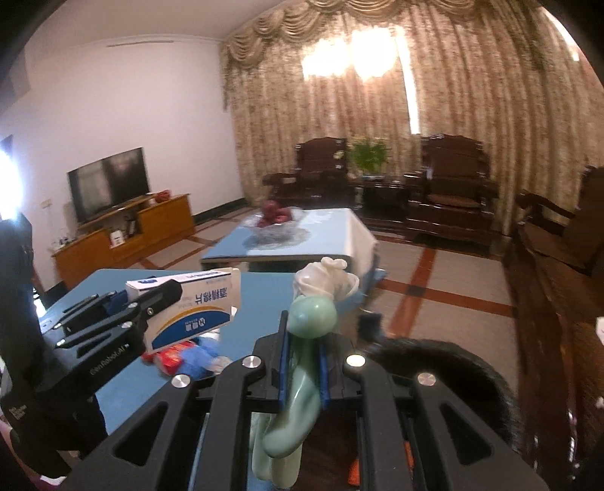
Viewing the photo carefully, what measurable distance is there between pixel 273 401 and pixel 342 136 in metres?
3.026

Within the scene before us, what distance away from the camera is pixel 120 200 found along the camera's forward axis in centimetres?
220.8

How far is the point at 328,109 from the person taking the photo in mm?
2537

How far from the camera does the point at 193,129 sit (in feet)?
9.976

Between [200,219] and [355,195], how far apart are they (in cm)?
246.2

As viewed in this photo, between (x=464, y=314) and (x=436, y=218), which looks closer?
(x=464, y=314)

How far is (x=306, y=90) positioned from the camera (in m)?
2.580

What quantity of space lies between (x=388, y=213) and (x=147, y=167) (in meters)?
3.177

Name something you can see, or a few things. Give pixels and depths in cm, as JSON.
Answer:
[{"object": "pale green rubber glove", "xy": [302, 378], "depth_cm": 8.9}, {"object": "black trash bin", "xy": [453, 370], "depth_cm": 27.3}, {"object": "white wad", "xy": [325, 280], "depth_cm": 12.8}]

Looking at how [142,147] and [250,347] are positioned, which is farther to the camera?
[142,147]

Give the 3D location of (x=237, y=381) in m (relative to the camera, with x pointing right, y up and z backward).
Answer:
(-0.022, -0.041, -0.067)

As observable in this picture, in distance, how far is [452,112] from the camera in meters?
1.716

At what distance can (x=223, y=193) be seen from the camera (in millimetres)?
3800

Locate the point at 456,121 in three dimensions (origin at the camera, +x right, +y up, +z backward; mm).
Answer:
(1637, 1439, -1731)

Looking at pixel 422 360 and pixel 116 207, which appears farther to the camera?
pixel 116 207

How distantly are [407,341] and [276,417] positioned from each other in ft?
1.033

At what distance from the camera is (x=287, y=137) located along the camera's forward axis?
311.0cm

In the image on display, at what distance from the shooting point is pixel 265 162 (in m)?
3.532
